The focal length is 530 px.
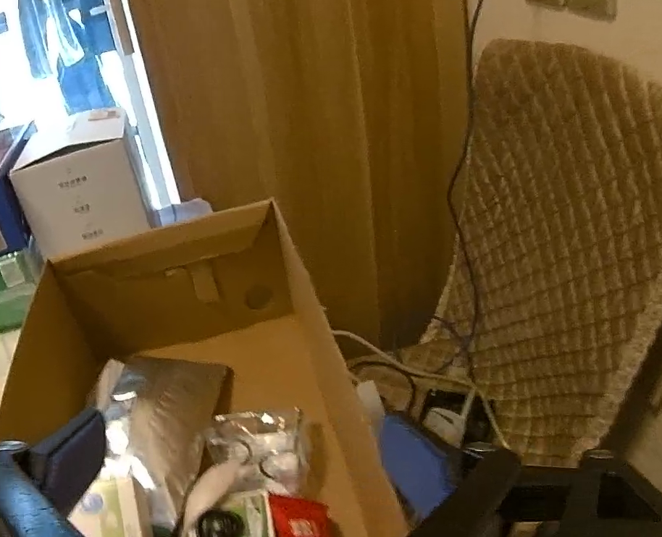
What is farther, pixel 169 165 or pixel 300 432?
pixel 169 165

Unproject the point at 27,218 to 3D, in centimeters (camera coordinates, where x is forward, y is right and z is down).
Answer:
(52.1, -32.6, -5.7)

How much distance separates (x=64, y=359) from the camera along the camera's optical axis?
41.3cm

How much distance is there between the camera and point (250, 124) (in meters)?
0.757

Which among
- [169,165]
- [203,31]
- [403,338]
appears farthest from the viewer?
[403,338]

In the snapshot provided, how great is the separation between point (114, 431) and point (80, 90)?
199.4 centimetres

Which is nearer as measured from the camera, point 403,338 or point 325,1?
point 325,1

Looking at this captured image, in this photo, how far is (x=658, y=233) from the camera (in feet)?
1.585

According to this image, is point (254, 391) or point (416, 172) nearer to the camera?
point (254, 391)

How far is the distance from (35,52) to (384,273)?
1.686 m

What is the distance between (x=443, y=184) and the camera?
94.2 centimetres

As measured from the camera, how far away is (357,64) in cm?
77.1

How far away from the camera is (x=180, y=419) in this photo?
38.0cm

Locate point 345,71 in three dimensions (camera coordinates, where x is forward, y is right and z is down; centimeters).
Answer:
(76.9, 2.8, -29.1)

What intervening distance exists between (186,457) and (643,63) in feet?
1.989

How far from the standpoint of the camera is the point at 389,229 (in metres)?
0.947

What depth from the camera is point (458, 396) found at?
31.47 inches

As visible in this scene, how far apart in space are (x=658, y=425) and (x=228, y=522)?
0.607 metres

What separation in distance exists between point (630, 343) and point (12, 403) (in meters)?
0.593

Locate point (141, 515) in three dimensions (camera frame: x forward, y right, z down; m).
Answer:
(0.288, -0.110, 0.150)

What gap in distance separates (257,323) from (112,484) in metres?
0.255

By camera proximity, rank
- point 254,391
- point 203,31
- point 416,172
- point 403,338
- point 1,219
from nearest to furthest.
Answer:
1. point 254,391
2. point 1,219
3. point 203,31
4. point 416,172
5. point 403,338

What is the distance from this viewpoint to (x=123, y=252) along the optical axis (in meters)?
0.446
